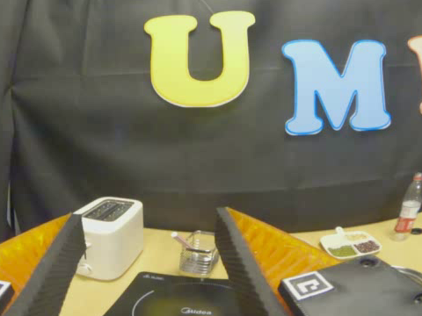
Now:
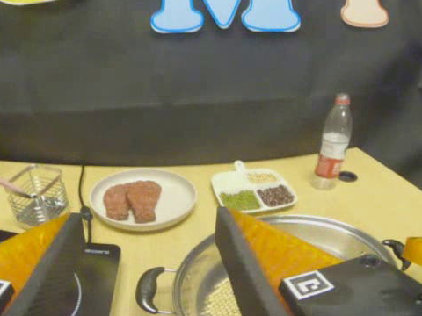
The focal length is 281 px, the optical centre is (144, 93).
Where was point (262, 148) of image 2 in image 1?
[357, 216]
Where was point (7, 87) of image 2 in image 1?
[165, 170]
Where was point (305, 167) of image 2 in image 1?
[388, 227]
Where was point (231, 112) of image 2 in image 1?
[338, 192]
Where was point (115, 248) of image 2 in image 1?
hidden
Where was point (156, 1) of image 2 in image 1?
[289, 109]
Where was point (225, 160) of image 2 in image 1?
[330, 227]
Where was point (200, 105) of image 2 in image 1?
[317, 188]
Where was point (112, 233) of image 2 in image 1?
hidden
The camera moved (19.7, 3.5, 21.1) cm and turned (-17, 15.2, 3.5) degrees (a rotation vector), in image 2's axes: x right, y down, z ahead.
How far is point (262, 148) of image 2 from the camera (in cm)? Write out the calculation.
Match in image 1: (357, 216)
Lens distortion: too large to triangulate
Depth ≈ 67.8 cm
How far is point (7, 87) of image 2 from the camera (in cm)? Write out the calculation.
Match in image 1: (165, 170)
Lens distortion: too large to triangulate
Depth ≈ 66.6 cm
